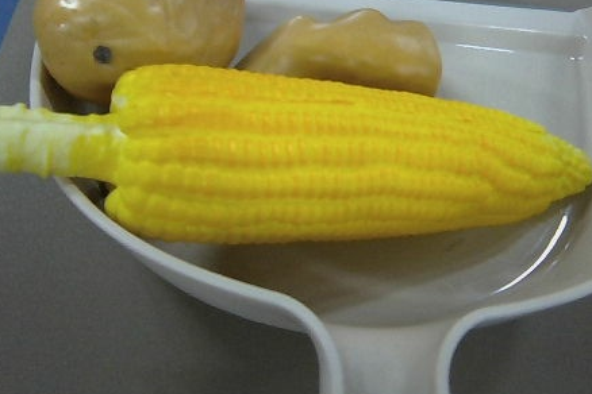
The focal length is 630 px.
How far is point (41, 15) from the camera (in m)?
0.191
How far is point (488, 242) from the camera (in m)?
0.240
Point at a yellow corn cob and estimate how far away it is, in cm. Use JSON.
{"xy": [211, 153], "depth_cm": 17.4}
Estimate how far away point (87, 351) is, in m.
0.220
